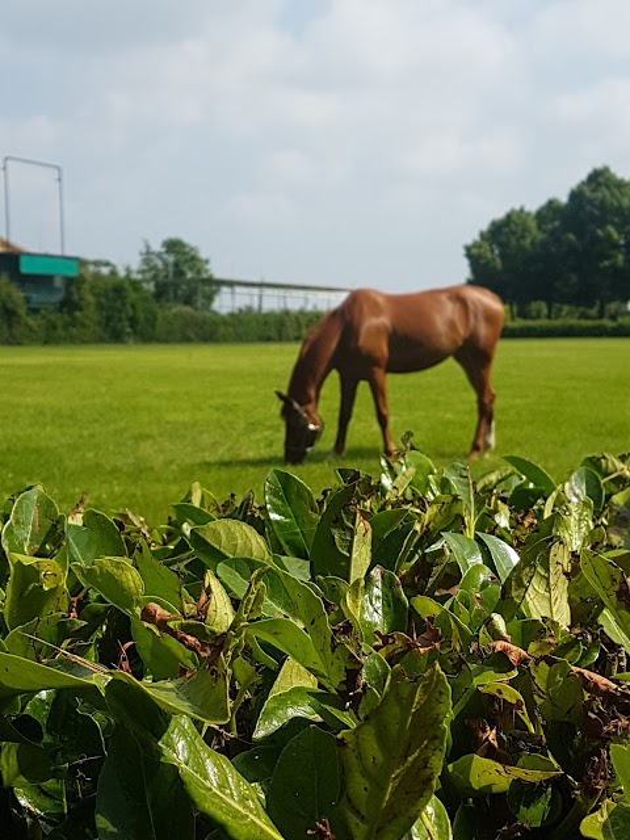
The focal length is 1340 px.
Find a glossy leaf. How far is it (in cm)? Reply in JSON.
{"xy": [490, 776], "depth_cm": 99.2}
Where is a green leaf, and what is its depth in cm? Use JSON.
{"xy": [298, 621], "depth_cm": 101.9}
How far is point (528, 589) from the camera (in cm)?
102.4
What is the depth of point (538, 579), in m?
1.02
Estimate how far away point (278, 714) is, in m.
1.00
